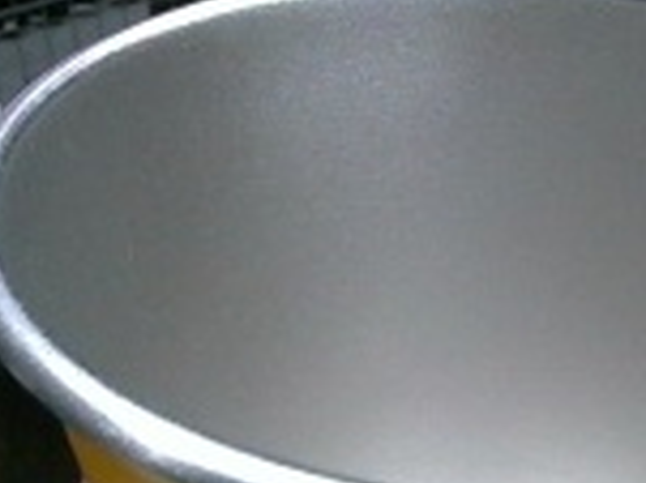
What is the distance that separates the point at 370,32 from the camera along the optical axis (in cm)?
9.1

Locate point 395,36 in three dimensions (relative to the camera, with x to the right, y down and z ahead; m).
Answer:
(0.007, -0.021, 0.092)

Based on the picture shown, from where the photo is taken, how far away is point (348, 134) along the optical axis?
9.5 centimetres

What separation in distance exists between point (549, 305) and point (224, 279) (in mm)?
37

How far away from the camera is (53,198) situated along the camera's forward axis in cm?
6.9

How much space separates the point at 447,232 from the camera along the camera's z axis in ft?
0.33

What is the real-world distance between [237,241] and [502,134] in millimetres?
30

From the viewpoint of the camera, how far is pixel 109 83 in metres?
0.07

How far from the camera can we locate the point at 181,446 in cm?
4.4

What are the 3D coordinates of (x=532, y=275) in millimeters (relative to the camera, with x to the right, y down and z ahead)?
(23, 4, 102)

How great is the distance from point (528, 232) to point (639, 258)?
0.01 m

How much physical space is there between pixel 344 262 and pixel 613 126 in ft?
0.10

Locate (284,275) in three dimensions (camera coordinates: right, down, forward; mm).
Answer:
(-4, 3, 95)

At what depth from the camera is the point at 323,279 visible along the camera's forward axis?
0.321 ft

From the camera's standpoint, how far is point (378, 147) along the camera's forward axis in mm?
96

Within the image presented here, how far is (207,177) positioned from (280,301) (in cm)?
1.6

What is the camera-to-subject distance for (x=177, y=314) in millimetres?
85
